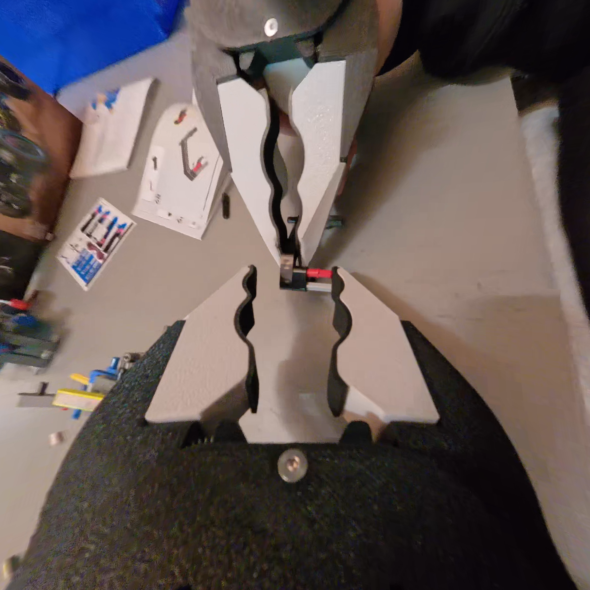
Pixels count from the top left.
Between the point at column 86, row 493 and the point at column 55, row 10, the one that comes first in depth is the point at column 86, row 493.
From the lens, the point at column 133, row 316 is about 22 cm away.
Of the point at column 257, row 167 and the point at column 60, row 36, the one farther from the camera is the point at column 60, row 36.
